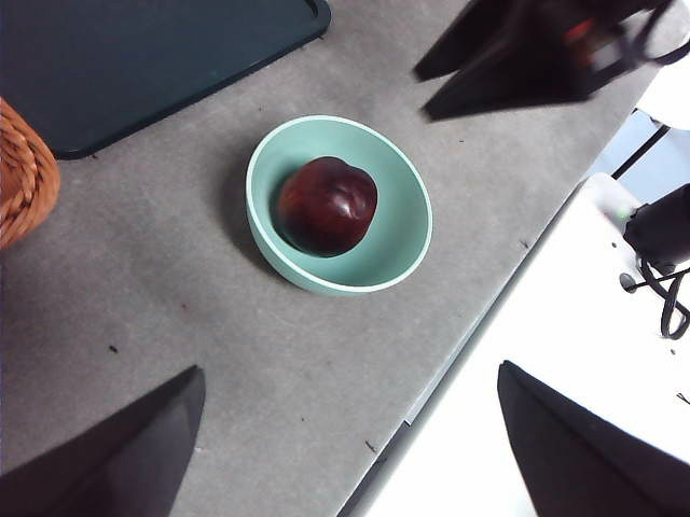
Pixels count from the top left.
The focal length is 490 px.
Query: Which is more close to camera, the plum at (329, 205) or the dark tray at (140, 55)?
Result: The plum
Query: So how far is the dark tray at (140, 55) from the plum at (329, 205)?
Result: Roughly 17.8 cm
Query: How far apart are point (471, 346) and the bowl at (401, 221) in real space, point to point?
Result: Roughly 10.8 cm
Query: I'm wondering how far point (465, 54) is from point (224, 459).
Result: Roughly 26.0 cm
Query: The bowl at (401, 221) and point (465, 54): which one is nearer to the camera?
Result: Point (465, 54)
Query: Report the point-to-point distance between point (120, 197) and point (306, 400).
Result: Roughly 16.8 cm
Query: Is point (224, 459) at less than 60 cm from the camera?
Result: Yes
